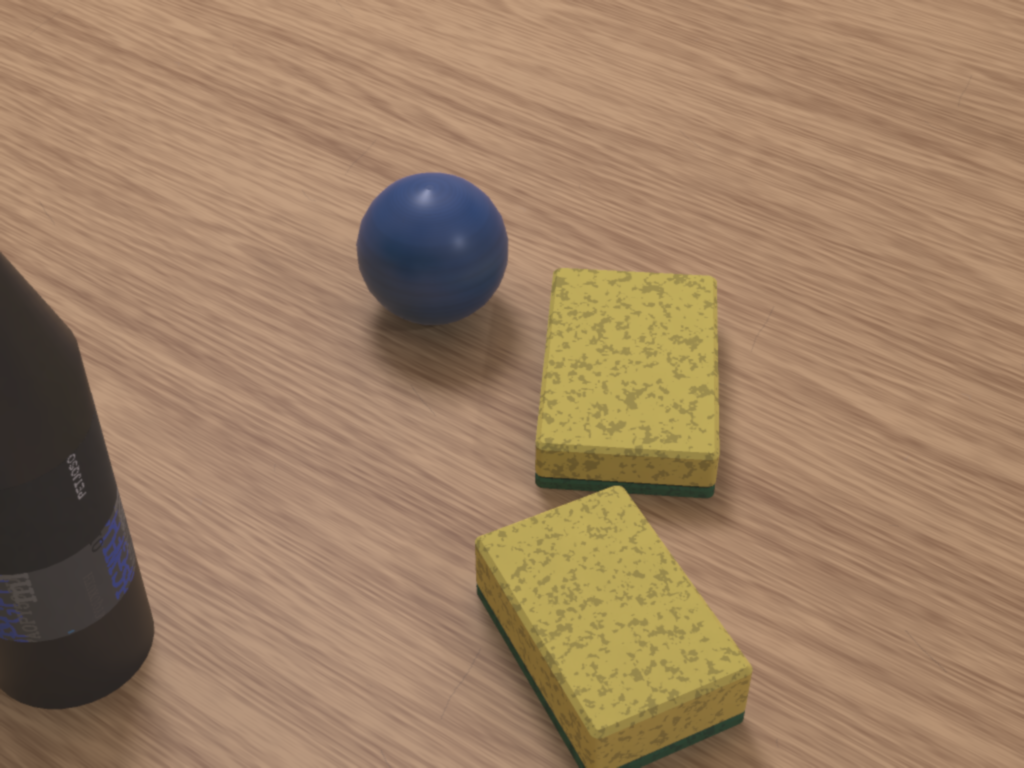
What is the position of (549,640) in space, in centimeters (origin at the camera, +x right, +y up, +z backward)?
(1.3, -8.8, -52.2)

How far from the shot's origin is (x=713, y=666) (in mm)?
514

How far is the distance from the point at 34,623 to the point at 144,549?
8.9 centimetres

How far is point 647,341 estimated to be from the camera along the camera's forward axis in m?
0.639

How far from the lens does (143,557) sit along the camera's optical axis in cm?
59.0

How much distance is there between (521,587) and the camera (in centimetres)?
53.8

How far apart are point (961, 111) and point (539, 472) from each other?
0.348m

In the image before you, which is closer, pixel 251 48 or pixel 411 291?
pixel 411 291

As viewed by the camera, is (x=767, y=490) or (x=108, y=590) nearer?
(x=108, y=590)

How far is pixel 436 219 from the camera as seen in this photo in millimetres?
639

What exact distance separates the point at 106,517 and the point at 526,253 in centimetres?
28.1

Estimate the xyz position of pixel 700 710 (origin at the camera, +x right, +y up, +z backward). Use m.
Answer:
(0.063, -0.110, -0.515)

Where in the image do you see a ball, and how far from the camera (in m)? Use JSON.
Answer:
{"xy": [432, 248], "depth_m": 0.638}

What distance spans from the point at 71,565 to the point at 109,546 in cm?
1.6

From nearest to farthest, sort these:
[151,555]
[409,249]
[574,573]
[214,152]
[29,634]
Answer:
[29,634] < [574,573] < [151,555] < [409,249] < [214,152]

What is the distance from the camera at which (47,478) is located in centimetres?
46.7

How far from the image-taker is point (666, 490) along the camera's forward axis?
1.995ft

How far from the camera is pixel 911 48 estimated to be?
847 millimetres
